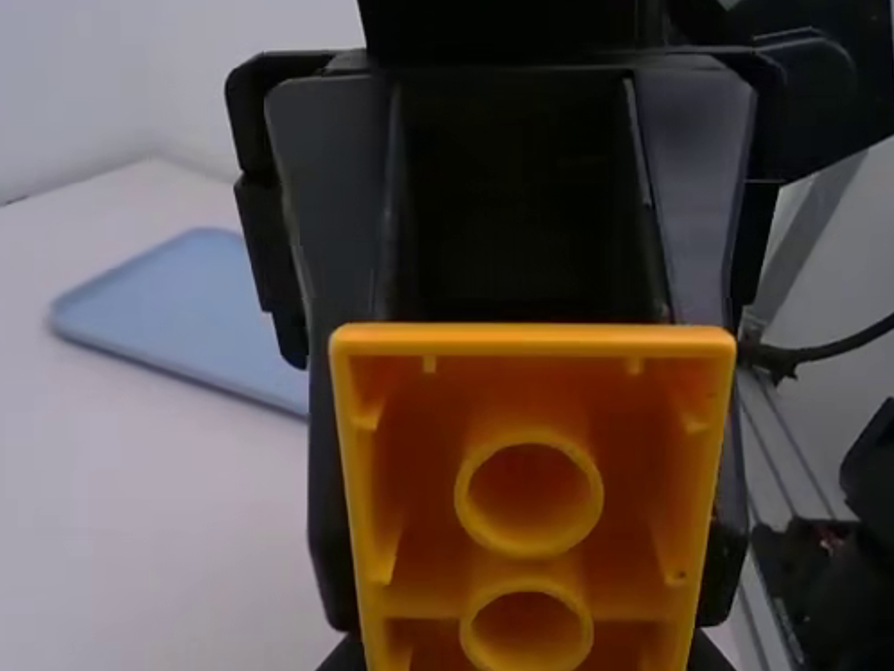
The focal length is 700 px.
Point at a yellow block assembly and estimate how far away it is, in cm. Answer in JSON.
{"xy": [532, 463], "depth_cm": 7.0}
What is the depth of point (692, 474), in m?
0.064
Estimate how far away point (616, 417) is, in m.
0.065
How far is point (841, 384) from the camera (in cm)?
82.5
